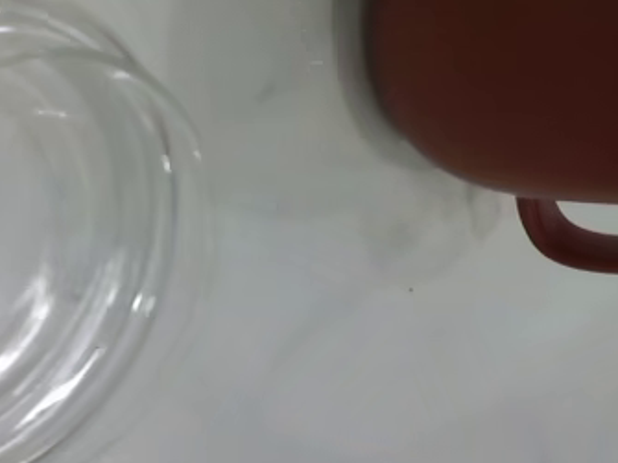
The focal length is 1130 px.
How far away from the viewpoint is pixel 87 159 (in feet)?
0.730

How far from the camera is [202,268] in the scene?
25.4cm

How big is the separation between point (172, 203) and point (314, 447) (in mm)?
91

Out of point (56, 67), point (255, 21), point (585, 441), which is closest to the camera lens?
point (56, 67)

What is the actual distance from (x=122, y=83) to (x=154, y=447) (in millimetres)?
82

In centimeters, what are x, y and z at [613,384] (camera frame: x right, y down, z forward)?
(12.4, 6.3, 45.6)

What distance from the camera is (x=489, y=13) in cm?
24.2

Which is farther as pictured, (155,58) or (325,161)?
(325,161)

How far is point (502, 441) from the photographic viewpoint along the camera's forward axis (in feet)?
1.267

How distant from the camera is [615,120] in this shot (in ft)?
0.764

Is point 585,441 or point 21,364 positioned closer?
point 21,364

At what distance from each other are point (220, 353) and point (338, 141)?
0.060 m

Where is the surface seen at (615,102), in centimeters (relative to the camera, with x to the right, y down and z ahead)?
(6.4, -2.7, 23.1)

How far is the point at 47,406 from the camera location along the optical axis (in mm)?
229

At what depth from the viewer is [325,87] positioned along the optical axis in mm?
273

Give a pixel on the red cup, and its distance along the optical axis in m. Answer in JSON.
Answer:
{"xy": [550, 24], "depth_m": 0.234}

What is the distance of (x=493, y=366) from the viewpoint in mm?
370

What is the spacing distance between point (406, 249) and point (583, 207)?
113 millimetres
